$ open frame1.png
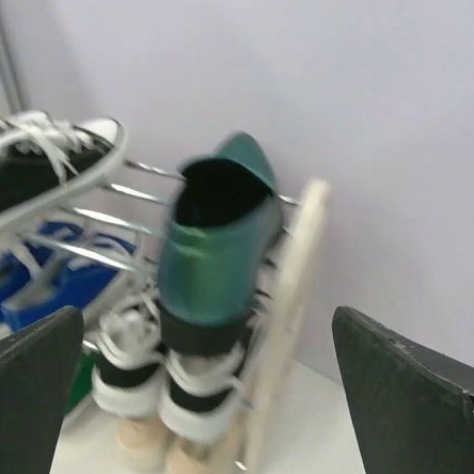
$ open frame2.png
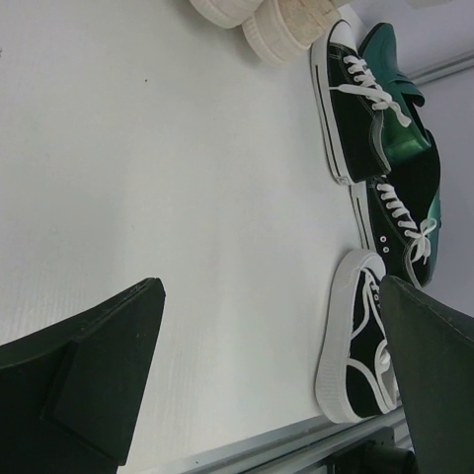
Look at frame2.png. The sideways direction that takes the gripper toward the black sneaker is right.
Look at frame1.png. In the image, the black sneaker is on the left.
